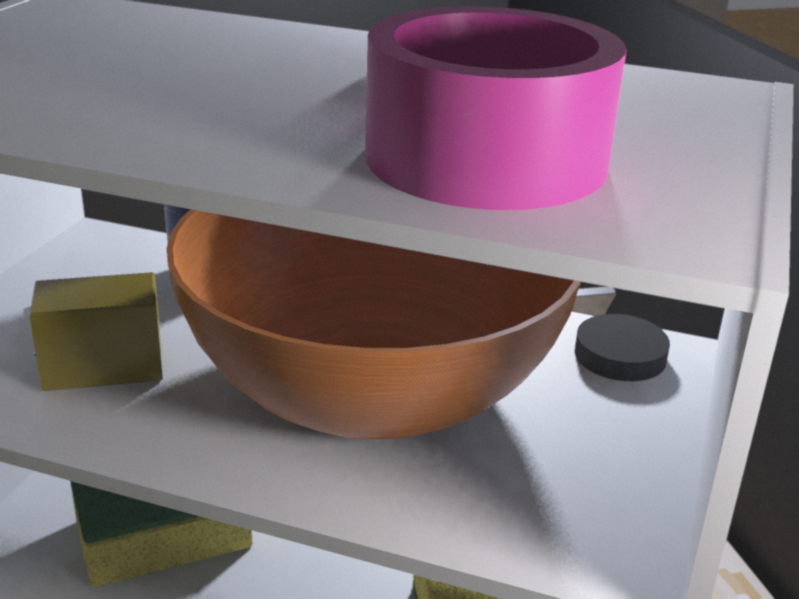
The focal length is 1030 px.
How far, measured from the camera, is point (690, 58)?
2.891ft

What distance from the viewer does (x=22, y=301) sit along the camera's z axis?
59.1 centimetres

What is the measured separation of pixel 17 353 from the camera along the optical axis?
1.784ft

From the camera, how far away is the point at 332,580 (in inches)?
24.16

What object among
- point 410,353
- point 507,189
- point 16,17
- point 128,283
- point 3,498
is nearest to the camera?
point 507,189

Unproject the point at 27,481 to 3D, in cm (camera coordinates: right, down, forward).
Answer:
(-24.6, 12.0, 68.2)

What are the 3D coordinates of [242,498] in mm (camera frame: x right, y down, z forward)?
(-69, 87, 451)

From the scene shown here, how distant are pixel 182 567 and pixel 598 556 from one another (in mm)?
291

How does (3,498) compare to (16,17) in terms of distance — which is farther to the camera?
(3,498)

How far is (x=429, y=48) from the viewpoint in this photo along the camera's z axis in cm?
41.4

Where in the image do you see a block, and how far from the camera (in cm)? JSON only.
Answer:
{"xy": [96, 331], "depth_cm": 50.4}

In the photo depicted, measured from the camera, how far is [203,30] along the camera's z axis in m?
0.554

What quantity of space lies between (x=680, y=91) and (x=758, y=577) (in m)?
0.533

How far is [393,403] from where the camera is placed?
0.425 metres

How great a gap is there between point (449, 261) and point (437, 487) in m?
0.154

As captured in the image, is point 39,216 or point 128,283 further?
point 39,216

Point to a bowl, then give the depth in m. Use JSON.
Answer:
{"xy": [359, 314], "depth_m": 0.574}

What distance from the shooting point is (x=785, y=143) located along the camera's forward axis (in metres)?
0.433

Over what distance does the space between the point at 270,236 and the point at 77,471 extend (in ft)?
0.543
